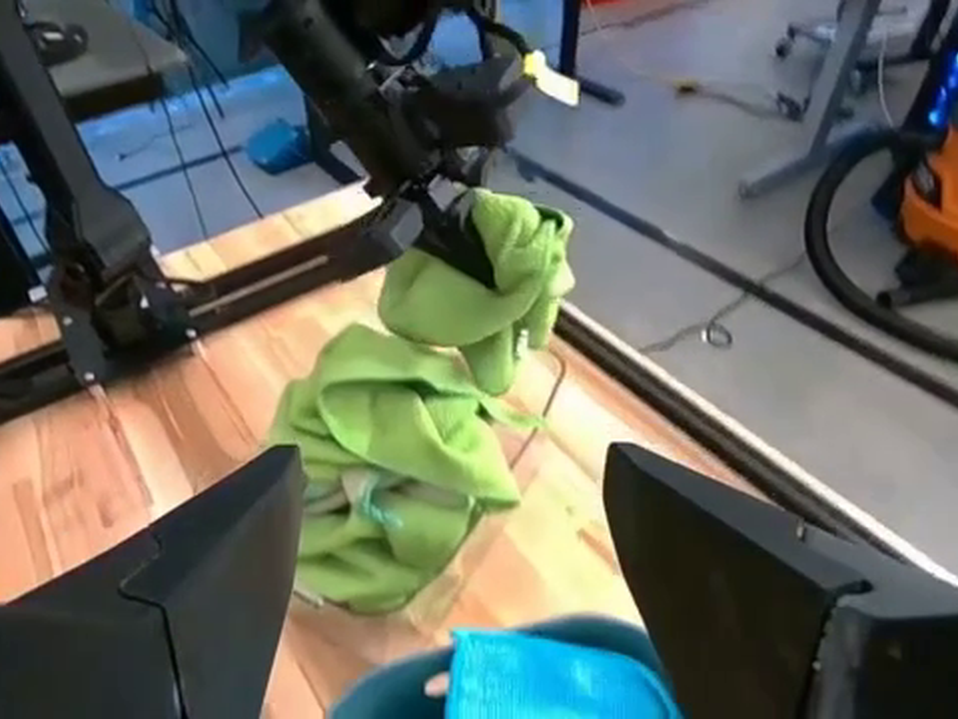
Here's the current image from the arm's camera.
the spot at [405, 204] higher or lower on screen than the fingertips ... Higher.
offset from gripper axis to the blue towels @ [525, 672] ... Right by 5 cm, then down by 20 cm.
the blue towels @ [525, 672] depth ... 32 cm.
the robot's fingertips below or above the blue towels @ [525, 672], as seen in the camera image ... Above.
